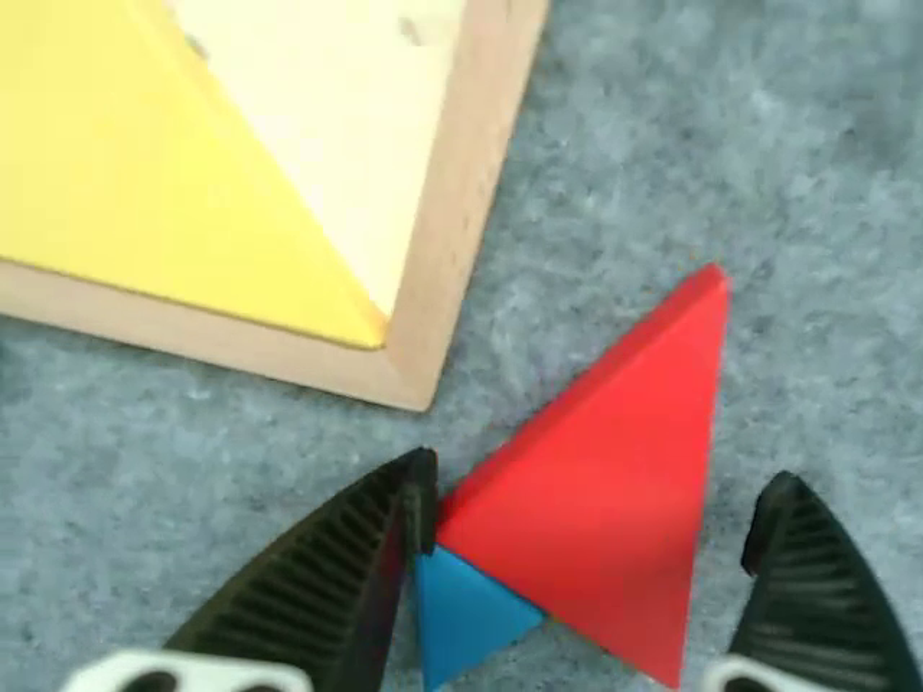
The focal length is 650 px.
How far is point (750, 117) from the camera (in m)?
0.09
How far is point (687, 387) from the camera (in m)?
0.10
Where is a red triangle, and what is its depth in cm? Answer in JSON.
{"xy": [581, 512], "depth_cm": 11.0}
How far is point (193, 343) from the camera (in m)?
0.10
